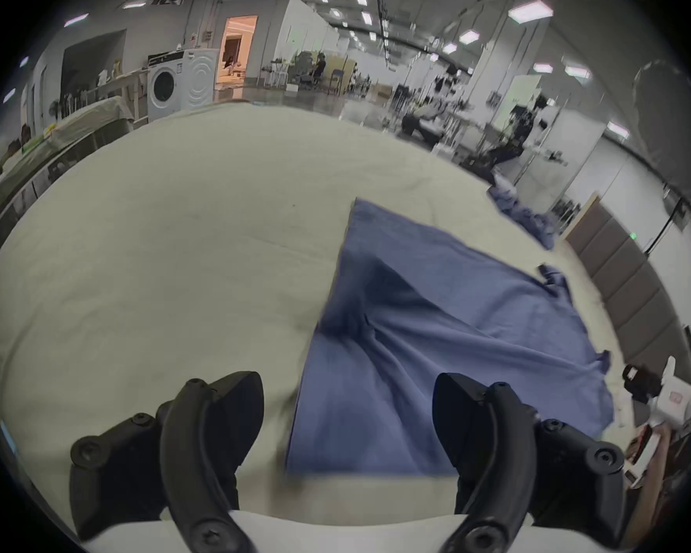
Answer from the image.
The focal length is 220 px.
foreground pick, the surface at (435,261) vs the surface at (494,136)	the surface at (435,261)
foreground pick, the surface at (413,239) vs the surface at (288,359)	the surface at (288,359)
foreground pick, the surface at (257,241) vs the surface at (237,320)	the surface at (237,320)
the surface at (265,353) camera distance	6.0in
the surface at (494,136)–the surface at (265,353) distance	153.8in
